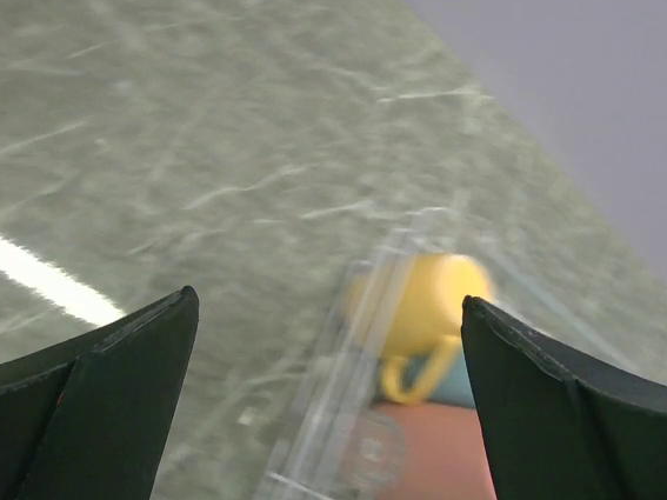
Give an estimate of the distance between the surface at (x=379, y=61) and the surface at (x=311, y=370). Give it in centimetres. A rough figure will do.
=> Best guess: 35 centimetres.
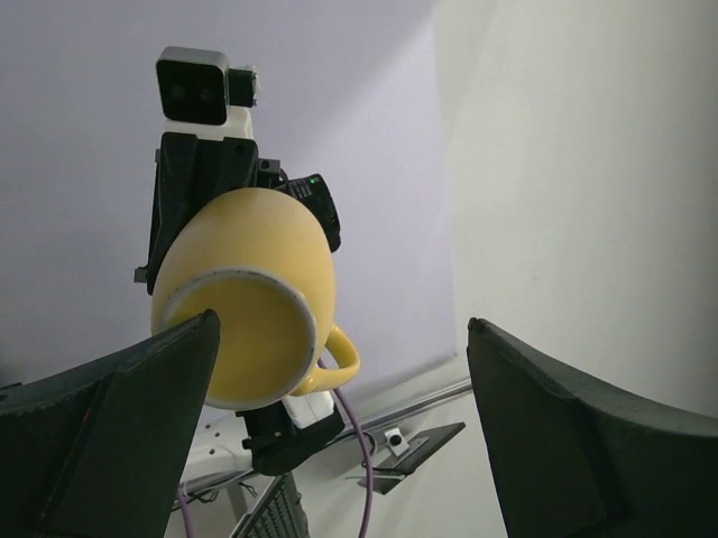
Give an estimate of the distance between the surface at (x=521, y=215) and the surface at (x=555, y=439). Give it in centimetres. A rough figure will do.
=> Best guess: 106 centimetres.
